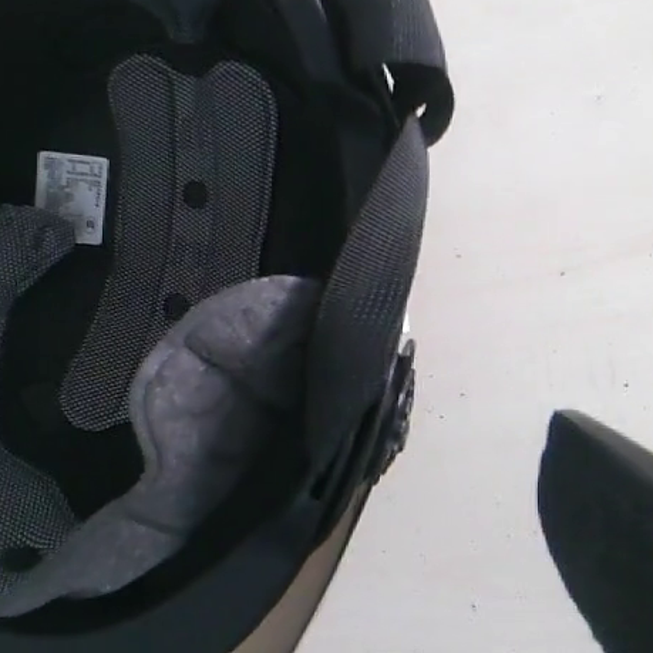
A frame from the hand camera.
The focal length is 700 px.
Is the separation between the black helmet at column 221, row 369 and the tool tip below 2.7 cm? (yes/no)

No.

